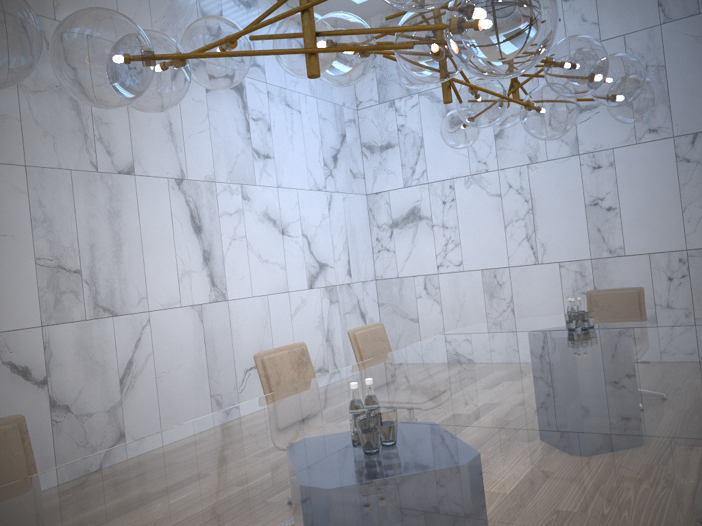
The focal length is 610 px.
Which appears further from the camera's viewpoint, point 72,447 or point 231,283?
point 231,283

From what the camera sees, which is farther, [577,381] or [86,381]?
[86,381]

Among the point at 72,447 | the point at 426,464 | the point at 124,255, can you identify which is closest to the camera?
the point at 426,464

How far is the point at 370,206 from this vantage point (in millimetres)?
8848

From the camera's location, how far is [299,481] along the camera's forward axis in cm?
175

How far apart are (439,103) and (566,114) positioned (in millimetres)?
5386

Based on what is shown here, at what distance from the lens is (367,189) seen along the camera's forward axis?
887 cm

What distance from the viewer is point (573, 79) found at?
2.72 metres

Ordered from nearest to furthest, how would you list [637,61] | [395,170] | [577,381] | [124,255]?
[577,381]
[637,61]
[124,255]
[395,170]

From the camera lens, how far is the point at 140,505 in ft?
5.54

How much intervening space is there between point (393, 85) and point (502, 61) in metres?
7.32

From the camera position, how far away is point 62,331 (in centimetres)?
482

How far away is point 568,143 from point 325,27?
5.71m

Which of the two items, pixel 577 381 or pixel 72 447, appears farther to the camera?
pixel 72 447

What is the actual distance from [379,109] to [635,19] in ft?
11.2

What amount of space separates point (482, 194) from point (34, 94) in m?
5.25

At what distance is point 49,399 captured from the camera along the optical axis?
4683 mm

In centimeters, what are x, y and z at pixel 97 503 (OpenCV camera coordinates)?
(-73, 69, 175)

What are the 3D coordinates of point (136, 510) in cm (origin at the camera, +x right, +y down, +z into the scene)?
(-58, 67, 165)

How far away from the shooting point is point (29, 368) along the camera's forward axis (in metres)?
4.58

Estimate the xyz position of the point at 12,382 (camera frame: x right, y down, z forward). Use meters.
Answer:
(-2.49, 0.88, 4.47)

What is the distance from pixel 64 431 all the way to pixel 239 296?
2.25 meters

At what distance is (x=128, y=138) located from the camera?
5.52 meters
